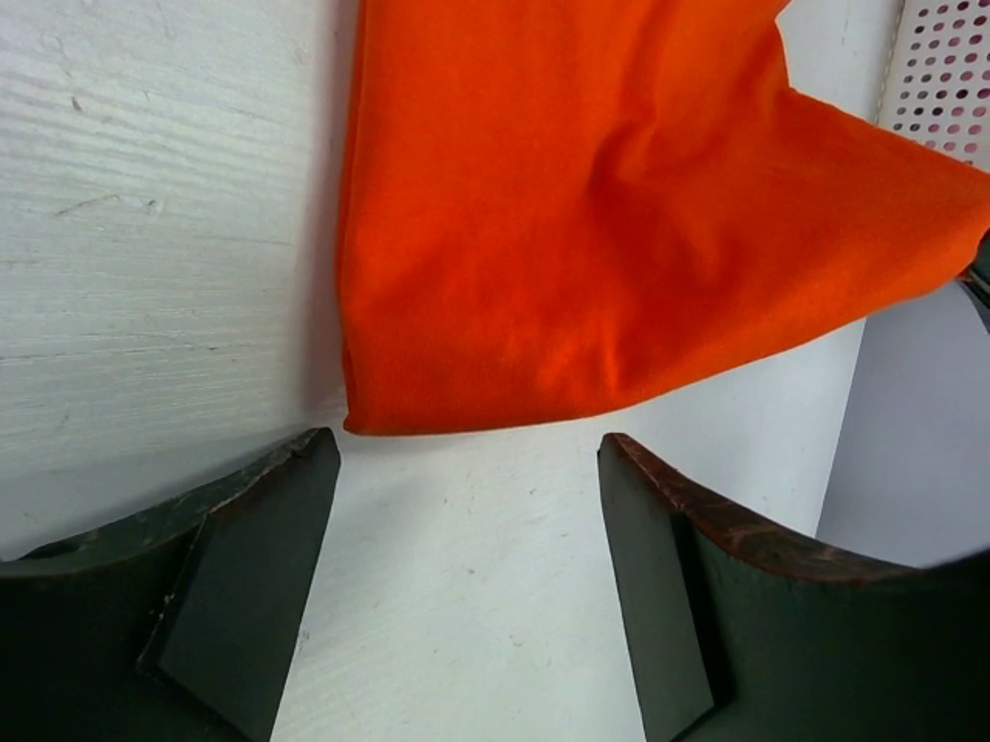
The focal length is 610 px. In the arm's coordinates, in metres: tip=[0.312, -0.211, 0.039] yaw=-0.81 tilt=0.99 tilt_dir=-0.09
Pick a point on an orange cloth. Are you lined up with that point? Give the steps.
Orange cloth: pixel (599, 212)
Going straight down, the gripper lands at: (461, 445)
Offset right in the picture ≈ 0.069 m
Offset up in the picture ≈ 0.053 m
Picture right, in the arm's axes = (cos(yaw), sin(yaw)) = (cos(-0.81), sin(-0.81)) = (0.689, -0.724)
Picture up, in the arm's axes = (-sin(yaw), cos(yaw)) = (0.724, 0.689)
Move = offset right × picture right + offset up × picture up = 0.069 × (0.689, -0.724) + 0.053 × (0.724, 0.689) = (0.086, -0.013) m
Goal = tip + move = (0.312, -0.211) + (0.086, -0.013) = (0.398, -0.224) m
Length of the move = √(0.086² + (-0.013)²) = 0.087 m
Lined up (within 0.02 m)? 0.087 ≥ 0.02, so no
